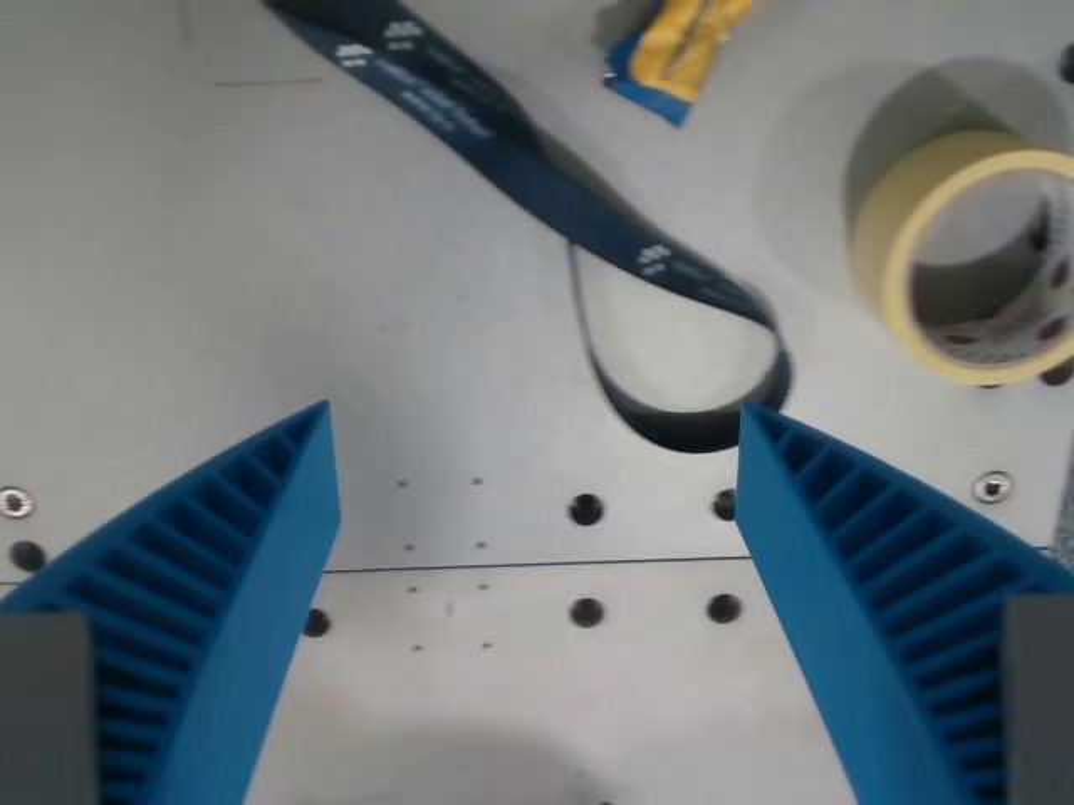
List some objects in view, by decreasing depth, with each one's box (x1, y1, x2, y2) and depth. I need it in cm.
- yellow masking tape roll: [852, 131, 1074, 386], 43.2 cm
- dark blue lanyard: [268, 0, 792, 453], 40.7 cm
- yellow and blue wrapper: [606, 0, 752, 126], 39.0 cm

